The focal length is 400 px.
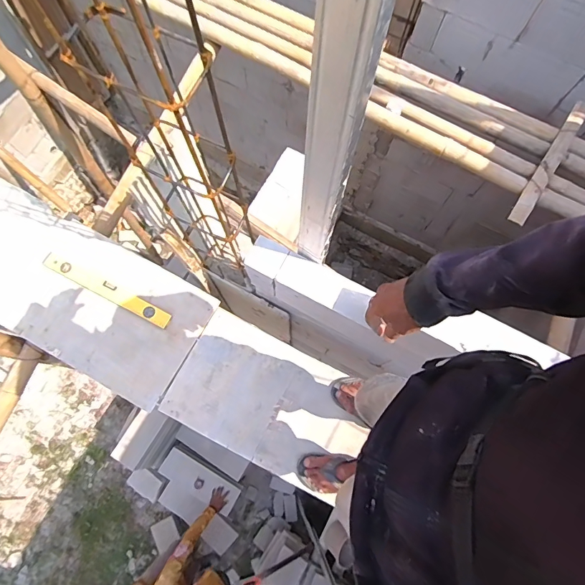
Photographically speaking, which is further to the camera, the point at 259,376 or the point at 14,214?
the point at 14,214

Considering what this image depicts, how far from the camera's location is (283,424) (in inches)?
48.99

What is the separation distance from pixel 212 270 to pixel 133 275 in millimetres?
264

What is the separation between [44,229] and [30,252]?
92 mm

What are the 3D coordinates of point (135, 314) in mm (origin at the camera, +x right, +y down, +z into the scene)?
(-519, 72, 1331)

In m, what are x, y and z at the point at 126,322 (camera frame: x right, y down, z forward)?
(-0.555, 0.099, 1.342)

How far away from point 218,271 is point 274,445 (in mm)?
623

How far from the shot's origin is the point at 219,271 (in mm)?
1441

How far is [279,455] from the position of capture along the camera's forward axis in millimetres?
1218

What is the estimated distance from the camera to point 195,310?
1.337 metres

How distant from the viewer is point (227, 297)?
1539mm

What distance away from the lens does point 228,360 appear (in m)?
1.294

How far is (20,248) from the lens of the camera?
54.68 inches

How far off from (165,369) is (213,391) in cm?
16.8

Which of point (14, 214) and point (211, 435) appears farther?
point (14, 214)

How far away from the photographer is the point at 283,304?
4.499ft

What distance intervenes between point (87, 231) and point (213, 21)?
110.5cm

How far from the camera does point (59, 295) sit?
4.412ft

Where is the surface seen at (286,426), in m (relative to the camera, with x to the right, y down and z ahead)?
(-0.019, 0.414, 1.243)

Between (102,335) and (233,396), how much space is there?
47.3cm
